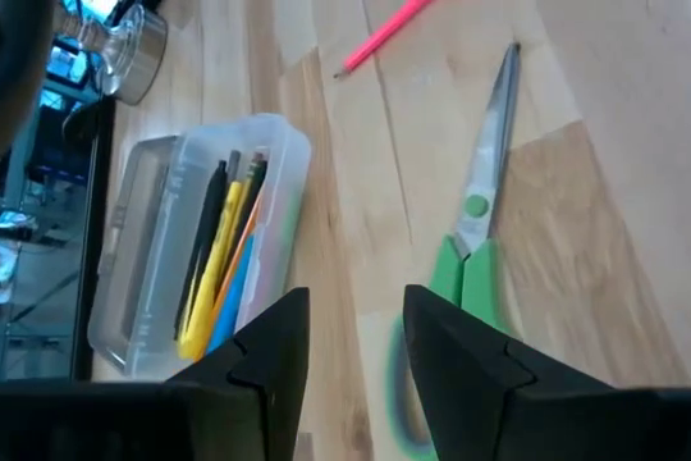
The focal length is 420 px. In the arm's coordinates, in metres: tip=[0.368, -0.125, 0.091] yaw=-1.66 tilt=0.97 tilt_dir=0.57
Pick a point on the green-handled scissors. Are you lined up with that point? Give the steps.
Green-handled scissors: at (465, 283)
Spot straight below the gripper: (499, 339)
Offset right in the image ≈ -0.008 m
Offset up in the image ≈ 0.024 m
Image right, in the arm's axes = (cos(yaw), sin(yaw)) = (cos(-1.66), sin(-1.66)) = (-0.089, -0.996)
Image up, in the arm's axes = (-sin(yaw), cos(yaw)) = (0.996, -0.089)
Move = offset right · image right + offset up · image up = -0.008 · (-0.089, -0.996) + 0.024 · (0.996, -0.089) = (0.025, 0.006) m
New position = tip + move = (0.368, -0.125) + (0.025, 0.006) = (0.393, -0.119) m
Length of the move = √(0.025² + 0.006²) = 0.026 m
Lined up (within 0.02 m)? 0.026 ≥ 0.02, so no
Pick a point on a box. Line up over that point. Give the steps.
Box: at (143, 318)
Spot straight below the gripper: (499, 339)
Offset right in the image ≈ -0.269 m
Offset up in the image ≈ 0.035 m
Image right, in the arm's axes = (cos(yaw), sin(yaw)) = (cos(-1.66), sin(-1.66)) = (-0.089, -0.996)
Image up, in the arm's axes = (-sin(yaw), cos(yaw)) = (0.996, -0.089)
Move = offset right · image right + offset up · image up = -0.269 · (-0.089, -0.996) + 0.035 · (0.996, -0.089) = (0.059, 0.265) m
New position = tip + move = (0.368, -0.125) + (0.059, 0.265) = (0.427, 0.140) m
Length of the move = √(0.059² + 0.265²) = 0.271 m
Lined up before moving (within 0.02 m)? 0.271 ≥ 0.02, so no
